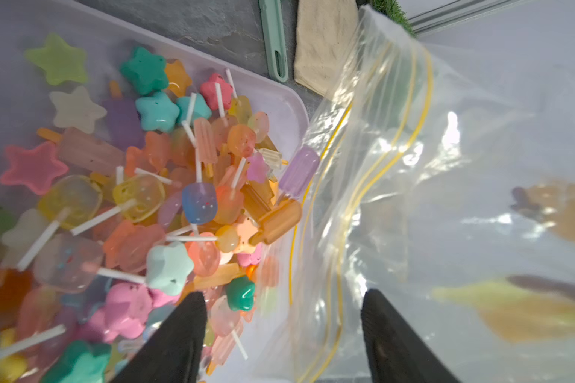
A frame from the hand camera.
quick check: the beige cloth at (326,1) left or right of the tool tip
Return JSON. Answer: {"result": "right"}
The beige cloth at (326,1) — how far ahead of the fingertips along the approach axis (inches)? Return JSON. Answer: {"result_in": 11.5}
